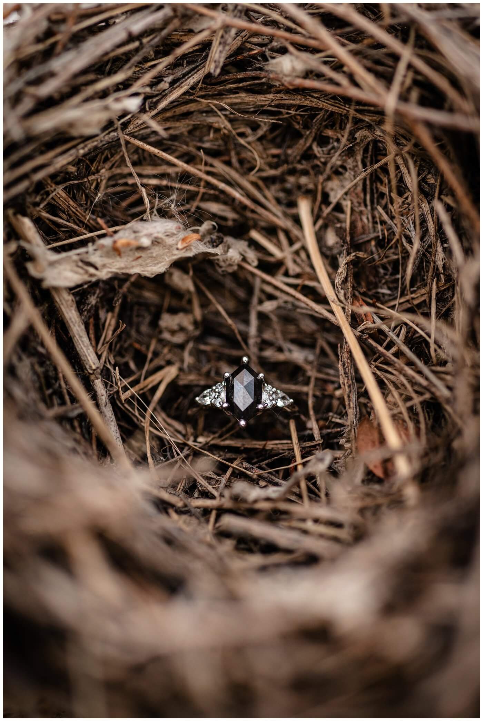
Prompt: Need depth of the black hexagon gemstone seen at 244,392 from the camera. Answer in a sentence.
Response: The distance between the lens and the black hexagon gemstone seen at 244,392 is 0.109 m.

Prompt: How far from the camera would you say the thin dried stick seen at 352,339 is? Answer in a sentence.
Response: The z-distance from the camera to the thin dried stick seen at 352,339 is 0.100 m.

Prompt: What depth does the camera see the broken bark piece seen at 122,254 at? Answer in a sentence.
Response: The camera is separated from the broken bark piece seen at 122,254 by 0.096 m.

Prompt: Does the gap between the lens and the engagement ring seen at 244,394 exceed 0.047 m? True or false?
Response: true

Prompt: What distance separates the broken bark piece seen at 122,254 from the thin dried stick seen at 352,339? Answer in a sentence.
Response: The broken bark piece seen at 122,254 and the thin dried stick seen at 352,339 are 0.041 m apart.

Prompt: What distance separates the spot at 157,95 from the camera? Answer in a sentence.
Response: The spot at 157,95 is at a depth of 0.100 m.

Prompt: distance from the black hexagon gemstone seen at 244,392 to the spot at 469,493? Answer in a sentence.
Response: The distance of the black hexagon gemstone seen at 244,392 from the spot at 469,493 is about 0.048 m.

